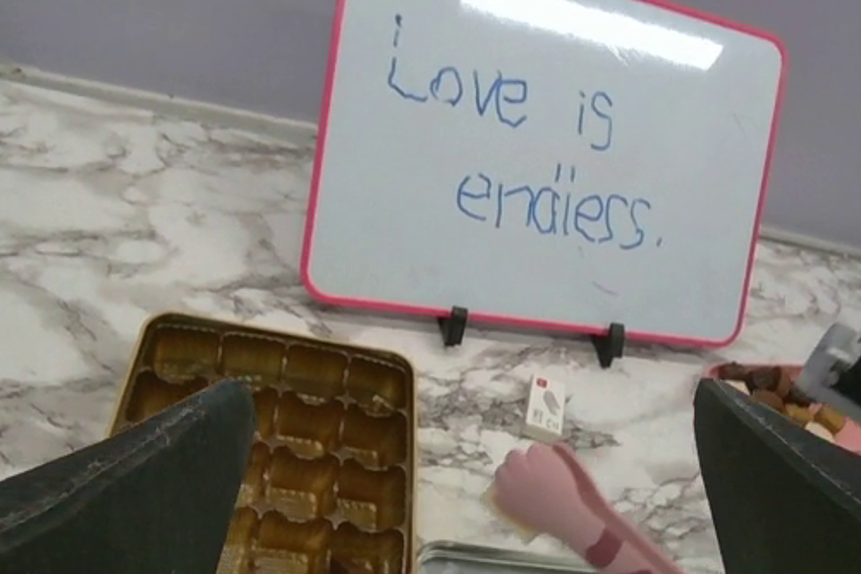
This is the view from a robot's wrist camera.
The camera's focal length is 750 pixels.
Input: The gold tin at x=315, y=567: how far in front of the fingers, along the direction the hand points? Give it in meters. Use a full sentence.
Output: The along-axis distance from the fingertips to the gold tin at x=315, y=567 works out to 0.079 meters.
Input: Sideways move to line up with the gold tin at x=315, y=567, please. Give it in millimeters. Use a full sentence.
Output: The arm's lateral step to align the jaws with the gold tin at x=315, y=567 is 104 millimeters to the left.
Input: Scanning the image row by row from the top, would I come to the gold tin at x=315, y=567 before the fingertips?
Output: No.
